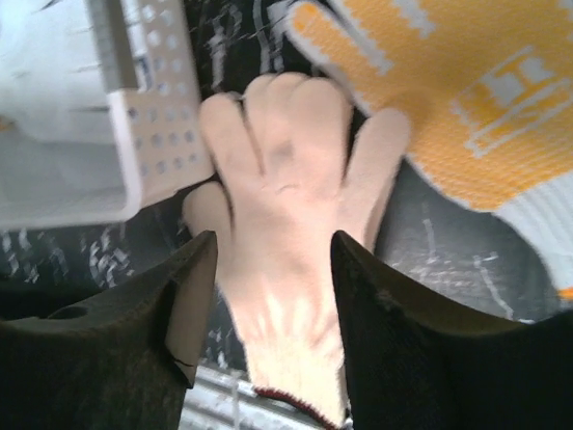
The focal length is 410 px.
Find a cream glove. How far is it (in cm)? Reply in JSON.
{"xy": [295, 190], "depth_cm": 23.8}
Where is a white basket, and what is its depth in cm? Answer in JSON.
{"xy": [11, 181], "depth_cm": 39.8}
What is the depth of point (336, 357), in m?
0.233
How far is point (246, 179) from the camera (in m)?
0.258
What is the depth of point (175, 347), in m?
0.089
